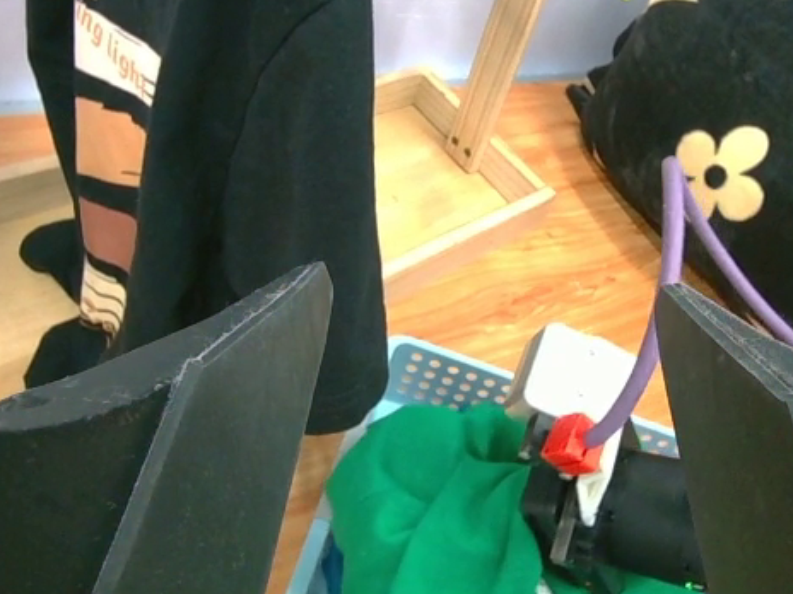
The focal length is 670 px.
The green garment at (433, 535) sits 22.5 cm from the gripper's fingertips.
For alignment with the blue basket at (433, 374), the direction of travel is left.
The fingertips would draw even with the blue basket after a forward move of 15.2 cm.
